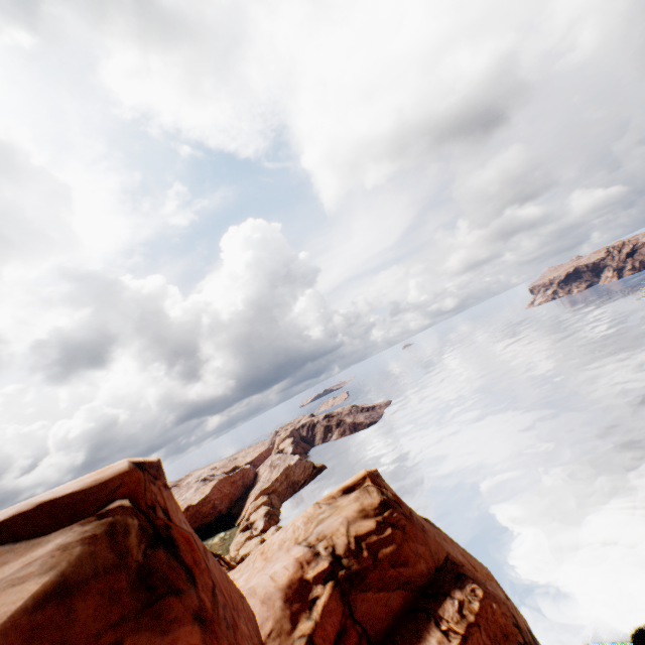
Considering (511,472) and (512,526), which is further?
(511,472)

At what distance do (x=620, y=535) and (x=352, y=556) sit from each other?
107ft

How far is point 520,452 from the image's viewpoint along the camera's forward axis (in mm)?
53688

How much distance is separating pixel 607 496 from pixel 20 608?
51441 mm

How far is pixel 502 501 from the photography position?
44.4 meters

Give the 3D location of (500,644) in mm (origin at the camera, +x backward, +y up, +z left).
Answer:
(-14219, -14197, -7843)

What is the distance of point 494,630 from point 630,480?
119ft

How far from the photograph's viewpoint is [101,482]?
6.78 meters

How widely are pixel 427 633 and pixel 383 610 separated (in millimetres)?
2161

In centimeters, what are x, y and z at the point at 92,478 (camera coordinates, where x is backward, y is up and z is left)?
(-696, -336, 497)

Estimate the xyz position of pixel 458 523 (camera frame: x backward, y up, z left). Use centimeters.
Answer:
(-4459, -2780, -1874)

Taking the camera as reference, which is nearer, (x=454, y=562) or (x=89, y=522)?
(x=89, y=522)

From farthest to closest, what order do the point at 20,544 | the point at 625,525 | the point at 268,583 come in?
1. the point at 625,525
2. the point at 268,583
3. the point at 20,544

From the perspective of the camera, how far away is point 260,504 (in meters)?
78.9

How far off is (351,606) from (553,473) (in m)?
43.5

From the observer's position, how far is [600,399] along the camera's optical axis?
57.2 meters

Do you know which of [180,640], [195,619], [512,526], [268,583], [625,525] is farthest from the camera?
[512,526]

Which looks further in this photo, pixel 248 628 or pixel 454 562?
pixel 454 562

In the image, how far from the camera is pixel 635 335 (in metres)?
77.1

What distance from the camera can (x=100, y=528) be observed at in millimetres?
5594

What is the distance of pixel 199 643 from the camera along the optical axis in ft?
14.9

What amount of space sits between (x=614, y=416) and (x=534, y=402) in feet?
60.6

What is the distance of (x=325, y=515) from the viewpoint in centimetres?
2080
